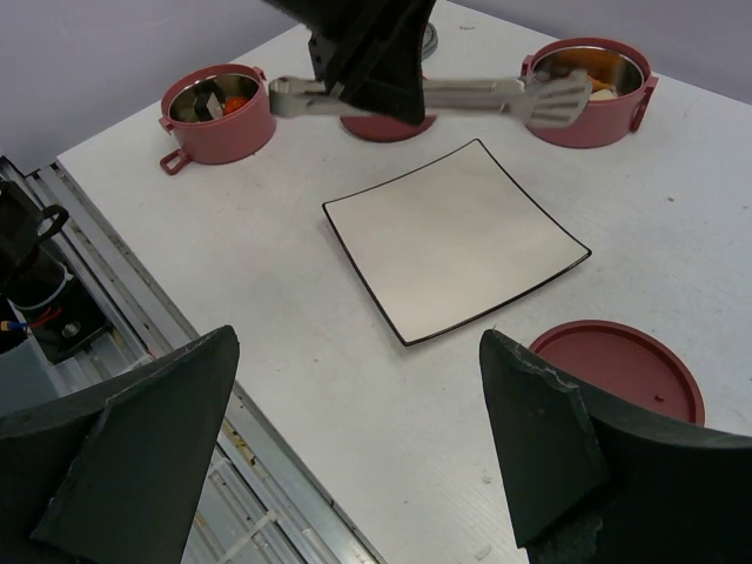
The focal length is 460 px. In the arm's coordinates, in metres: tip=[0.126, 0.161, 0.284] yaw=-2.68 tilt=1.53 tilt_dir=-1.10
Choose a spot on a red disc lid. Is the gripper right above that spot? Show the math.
Red disc lid: pixel (609, 355)
Where the gripper would land: (409, 513)
Error right in the image: about 0.186 m
Error up in the image: about 0.127 m
Image right, in the arm's axes = (cos(yaw), sin(yaw)) = (cos(-2.68), sin(-2.68)) = (-0.895, -0.445)
Image up, in the arm's axes = (-sin(yaw), cos(yaw)) = (0.445, -0.895)
Move = error right * image right + error up * image up = 0.186 * (-0.895, -0.445) + 0.127 * (0.445, -0.895) = (-0.110, -0.196) m
Goal = tip + move = (0.126, 0.161) + (-0.110, -0.196) = (0.016, -0.035) m
Length of the move = sqrt((-0.110)^2 + (-0.196)^2) = 0.225 m
Lined up (within 0.02 m)? 0.225 >= 0.02, so no
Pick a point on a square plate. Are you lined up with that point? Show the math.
Square plate: pixel (448, 241)
Where the gripper would land: (409, 513)
Error right in the image: about 0.053 m
Error up in the image: about 0.272 m
Image right, in the arm's axes = (cos(yaw), sin(yaw)) = (cos(-2.68), sin(-2.68)) = (-0.895, -0.445)
Image up, in the arm's axes = (-sin(yaw), cos(yaw)) = (0.445, -0.895)
Move = error right * image right + error up * image up = 0.053 * (-0.895, -0.445) + 0.272 * (0.445, -0.895) = (0.074, -0.267) m
Goal = tip + move = (0.126, 0.161) + (0.074, -0.267) = (0.200, -0.106) m
Length of the move = sqrt(0.074^2 + (-0.267)^2) = 0.277 m
Lined up (within 0.02 m)? 0.277 >= 0.02, so no
